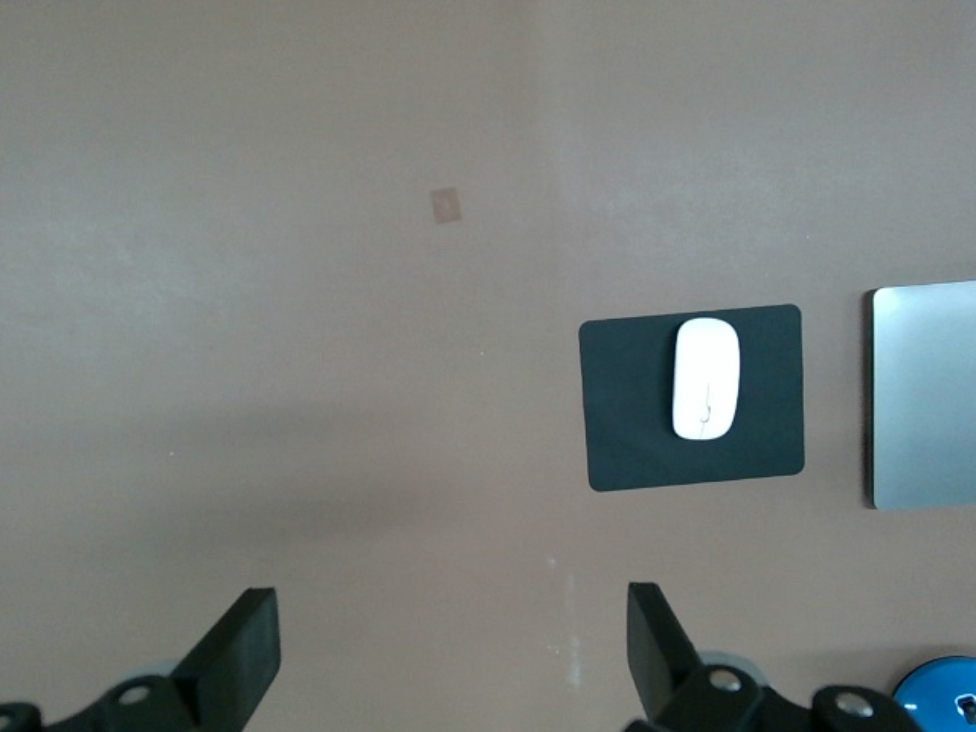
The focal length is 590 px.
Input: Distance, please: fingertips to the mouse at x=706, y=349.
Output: 427 millimetres
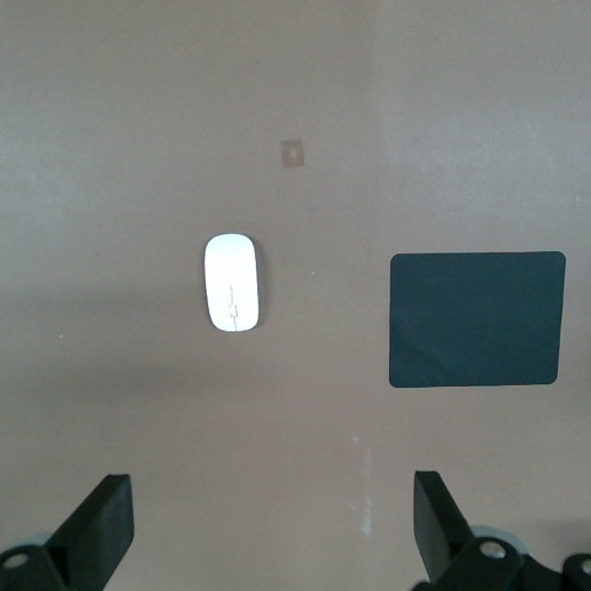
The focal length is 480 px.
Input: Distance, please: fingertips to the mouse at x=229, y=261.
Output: 397 millimetres
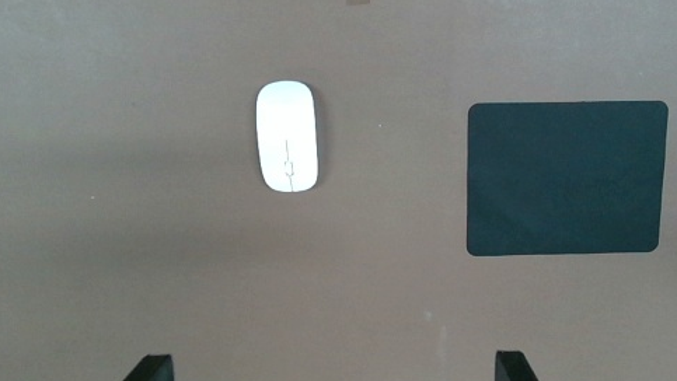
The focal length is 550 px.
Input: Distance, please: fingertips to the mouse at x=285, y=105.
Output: 398 millimetres
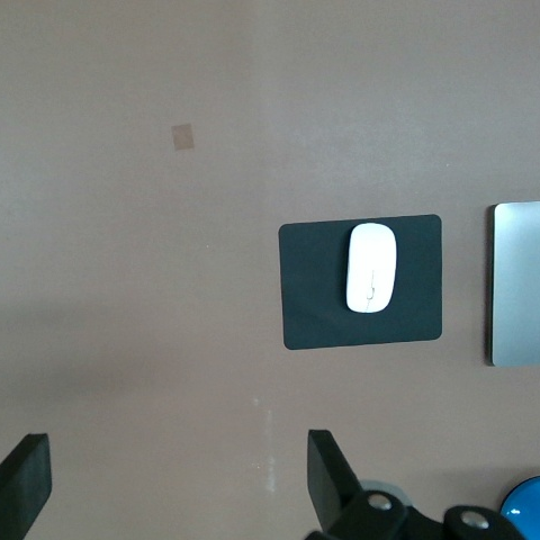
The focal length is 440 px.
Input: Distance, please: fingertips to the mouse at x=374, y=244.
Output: 439 millimetres
